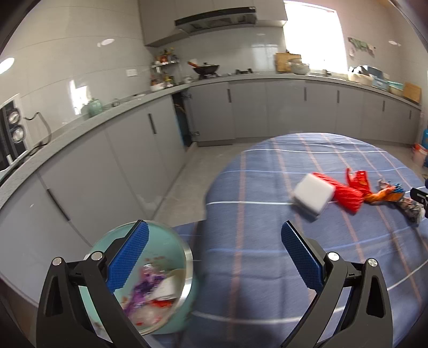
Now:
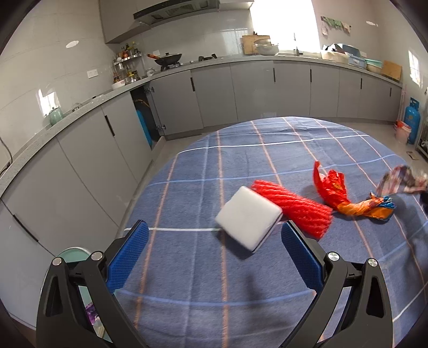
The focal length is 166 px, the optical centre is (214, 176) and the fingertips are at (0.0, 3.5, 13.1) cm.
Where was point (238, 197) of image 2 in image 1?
[307, 179]
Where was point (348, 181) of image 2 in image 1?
[370, 180]
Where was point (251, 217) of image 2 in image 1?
[317, 192]
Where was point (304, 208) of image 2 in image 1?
[345, 191]
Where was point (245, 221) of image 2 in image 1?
[313, 195]
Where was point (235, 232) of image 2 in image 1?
[307, 202]
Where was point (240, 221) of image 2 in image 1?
[310, 195]
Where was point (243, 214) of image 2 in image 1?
[311, 190]
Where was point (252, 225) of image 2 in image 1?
[318, 198]
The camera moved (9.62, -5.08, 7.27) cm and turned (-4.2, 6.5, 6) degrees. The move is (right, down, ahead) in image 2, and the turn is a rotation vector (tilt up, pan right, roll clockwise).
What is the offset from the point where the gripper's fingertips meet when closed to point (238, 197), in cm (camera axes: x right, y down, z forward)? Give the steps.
Match in image 1: (307, 179)
Lens distortion: too large to triangulate
Depth: about 18.0 cm
Right of the camera = (x - centre x) * depth / focal length = (238 - 214) * 18.0 / 166 = 2.6 cm
Down from the camera = (y - centre y) * depth / focal length = (197 - 176) * 18.0 / 166 = 2.3 cm
Offset = (right, down, depth) - fingertips = (2.6, 2.3, 18.0) - (0.0, 3.5, 13.1) = (2.6, -1.2, 4.9) cm
Between the fingers? no
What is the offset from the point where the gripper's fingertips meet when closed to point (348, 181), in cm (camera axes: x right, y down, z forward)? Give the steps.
Match in image 1: (370, 180)
Lens distortion: too large to triangulate
Depth: about 21.0 cm
Right of the camera: about 22.6 cm
Down from the camera: about 0.8 cm
Offset = (right, down, depth) - fingertips = (22.6, 0.8, 21.0) - (0.0, 3.5, 13.1) = (22.6, -2.7, 7.9) cm
Between the fingers? no
